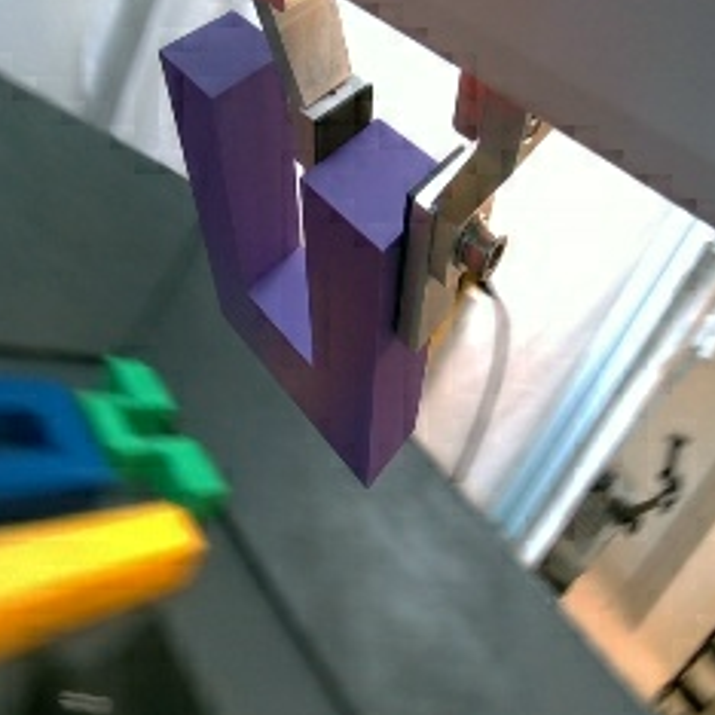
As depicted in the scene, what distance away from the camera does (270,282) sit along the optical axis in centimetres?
19.9

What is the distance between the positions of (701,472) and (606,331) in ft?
11.706

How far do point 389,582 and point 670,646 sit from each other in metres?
4.077

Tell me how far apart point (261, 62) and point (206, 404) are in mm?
441

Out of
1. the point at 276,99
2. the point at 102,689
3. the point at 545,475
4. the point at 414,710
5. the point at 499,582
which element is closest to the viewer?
the point at 276,99

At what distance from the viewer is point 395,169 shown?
13.0 centimetres

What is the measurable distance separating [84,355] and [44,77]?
0.572 m

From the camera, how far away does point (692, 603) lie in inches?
138.01

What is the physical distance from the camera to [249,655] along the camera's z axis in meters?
0.396

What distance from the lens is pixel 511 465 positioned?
60.4 centimetres

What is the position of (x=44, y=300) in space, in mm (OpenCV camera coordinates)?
(-326, -44, 486)

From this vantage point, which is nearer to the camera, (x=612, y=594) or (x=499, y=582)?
(x=499, y=582)

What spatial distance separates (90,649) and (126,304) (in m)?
0.343

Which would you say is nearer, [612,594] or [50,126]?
[50,126]

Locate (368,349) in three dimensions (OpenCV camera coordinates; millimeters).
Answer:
(3, -2, 142)

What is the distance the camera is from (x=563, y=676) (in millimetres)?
441

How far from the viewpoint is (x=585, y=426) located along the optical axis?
545 millimetres

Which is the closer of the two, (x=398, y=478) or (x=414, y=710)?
(x=414, y=710)

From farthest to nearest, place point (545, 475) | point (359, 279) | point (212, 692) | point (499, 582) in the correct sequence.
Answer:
1. point (545, 475)
2. point (499, 582)
3. point (212, 692)
4. point (359, 279)

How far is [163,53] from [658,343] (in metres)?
0.521

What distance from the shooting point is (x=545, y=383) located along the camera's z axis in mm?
583

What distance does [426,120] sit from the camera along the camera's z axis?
2.210ft

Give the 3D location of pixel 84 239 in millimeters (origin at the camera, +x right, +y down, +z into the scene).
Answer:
(-308, -100, 530)
